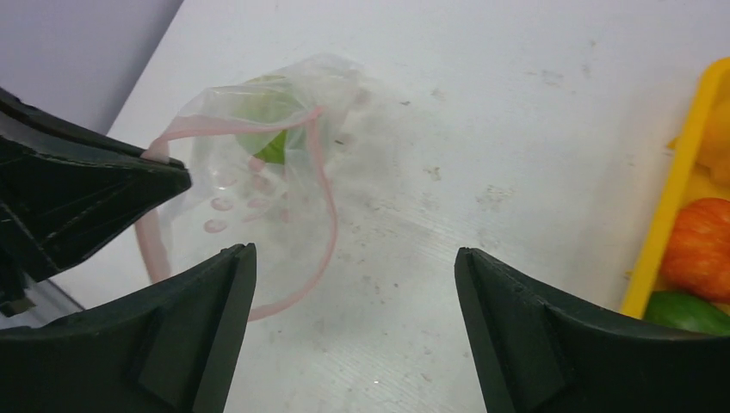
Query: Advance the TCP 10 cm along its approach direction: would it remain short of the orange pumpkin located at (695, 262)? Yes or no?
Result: No
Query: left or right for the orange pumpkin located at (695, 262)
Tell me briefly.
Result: That's right.
